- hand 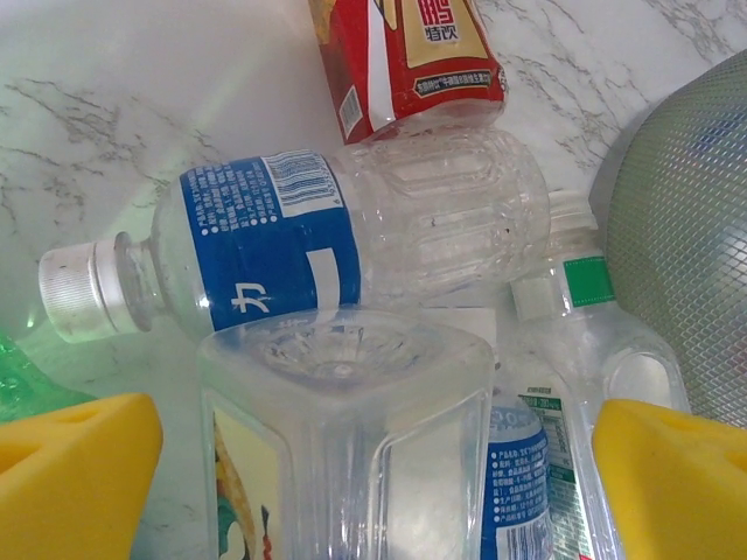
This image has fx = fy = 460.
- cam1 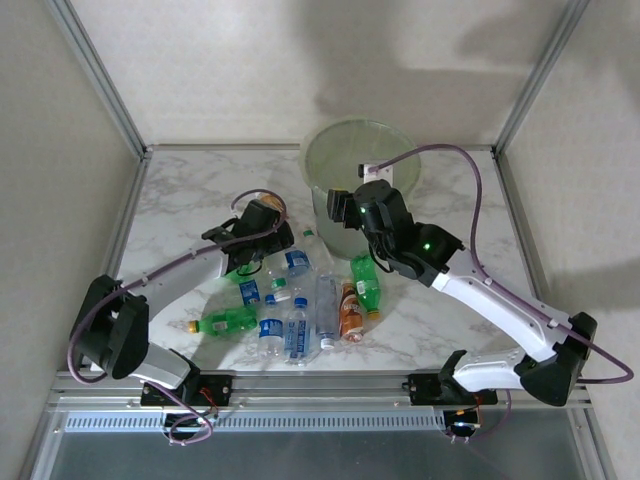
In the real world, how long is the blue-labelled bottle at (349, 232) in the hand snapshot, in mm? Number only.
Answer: 160
